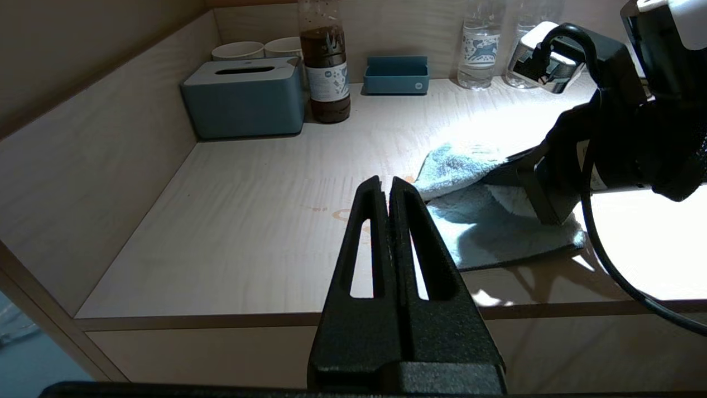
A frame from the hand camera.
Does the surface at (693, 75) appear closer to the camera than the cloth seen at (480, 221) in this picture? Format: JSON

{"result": true}

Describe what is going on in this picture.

A black two-fingered gripper points towards a pale wooden surface, where another black robot arm reaches in from the right over a light blue cloth. Along the back are a blue-grey tissue box, white cups, a bottle of dark liquid, a small teal tray and clear bottles. A bright light shines on the right side of the surface.

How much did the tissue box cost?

The photo doesn't show what it cost, so I can't tell.

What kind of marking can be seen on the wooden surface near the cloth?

There are faint orange-brown stains on the pale wood to the left of the cloth.

